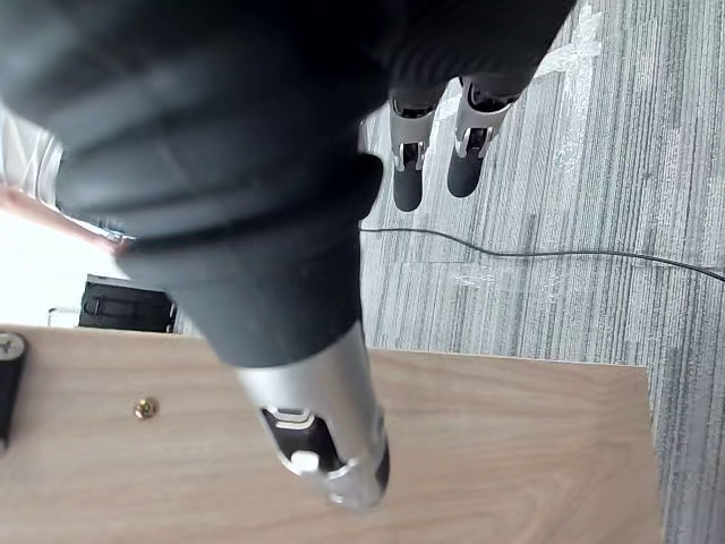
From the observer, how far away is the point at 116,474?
125 millimetres

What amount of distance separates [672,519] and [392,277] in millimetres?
788

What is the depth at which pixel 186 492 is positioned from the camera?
13.6 centimetres

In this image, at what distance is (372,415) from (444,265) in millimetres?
892

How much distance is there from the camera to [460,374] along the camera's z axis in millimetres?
232

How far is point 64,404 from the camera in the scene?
0.119 metres

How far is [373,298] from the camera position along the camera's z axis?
1149 mm

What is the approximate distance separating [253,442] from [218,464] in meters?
0.016

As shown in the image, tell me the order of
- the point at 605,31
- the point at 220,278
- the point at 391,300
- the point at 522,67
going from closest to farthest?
the point at 220,278 < the point at 522,67 < the point at 605,31 < the point at 391,300

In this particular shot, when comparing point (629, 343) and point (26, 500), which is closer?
point (26, 500)

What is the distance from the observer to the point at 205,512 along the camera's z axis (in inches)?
5.47

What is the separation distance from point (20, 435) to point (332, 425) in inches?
4.43

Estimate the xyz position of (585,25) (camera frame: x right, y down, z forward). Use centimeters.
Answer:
(51.2, -57.2, 74.2)

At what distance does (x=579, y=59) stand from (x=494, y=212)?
0.361 metres

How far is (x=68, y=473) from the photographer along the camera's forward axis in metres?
0.117

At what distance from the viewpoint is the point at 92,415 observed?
0.123 m

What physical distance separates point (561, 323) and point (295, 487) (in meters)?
0.677

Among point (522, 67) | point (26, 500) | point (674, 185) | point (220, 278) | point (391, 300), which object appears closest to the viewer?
point (220, 278)

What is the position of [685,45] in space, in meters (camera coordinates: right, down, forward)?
(0.596, -0.429, 0.589)

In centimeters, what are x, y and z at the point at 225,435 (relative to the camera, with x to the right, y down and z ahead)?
(-5.4, 6.4, 14.8)

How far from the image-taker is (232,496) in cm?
14.5

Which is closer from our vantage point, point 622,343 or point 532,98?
point 622,343

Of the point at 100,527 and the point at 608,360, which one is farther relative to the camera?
the point at 608,360
